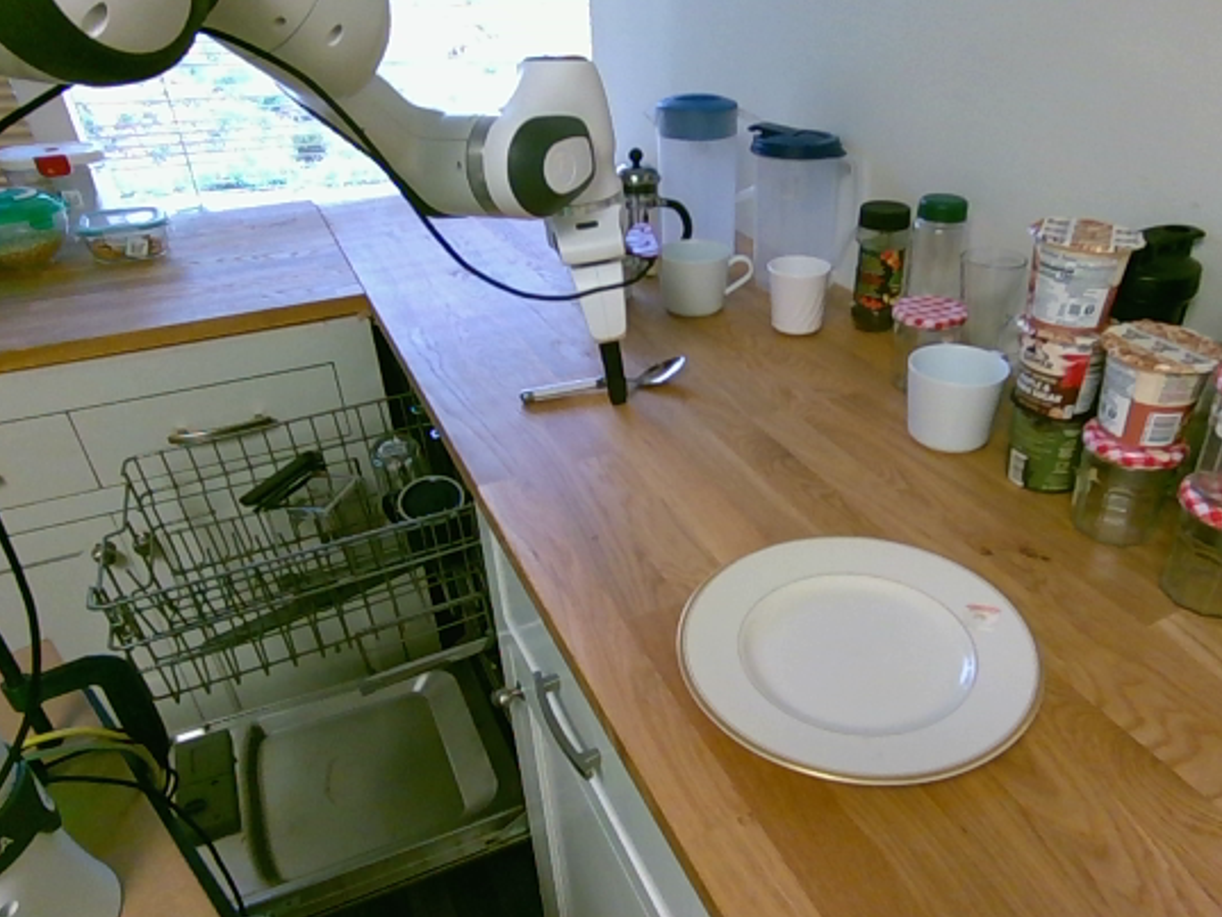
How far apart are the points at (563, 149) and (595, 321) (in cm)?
16.4
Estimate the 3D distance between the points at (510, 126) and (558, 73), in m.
0.08
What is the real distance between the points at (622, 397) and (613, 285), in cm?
15.2
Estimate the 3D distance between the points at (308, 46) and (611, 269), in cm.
33.9
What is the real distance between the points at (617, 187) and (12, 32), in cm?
53.1
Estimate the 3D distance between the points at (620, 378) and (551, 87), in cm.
29.6
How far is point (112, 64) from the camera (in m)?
0.44
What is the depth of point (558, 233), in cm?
86.9
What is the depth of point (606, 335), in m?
0.89
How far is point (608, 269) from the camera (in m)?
0.86
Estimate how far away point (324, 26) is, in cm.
57.2
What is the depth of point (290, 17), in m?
0.56
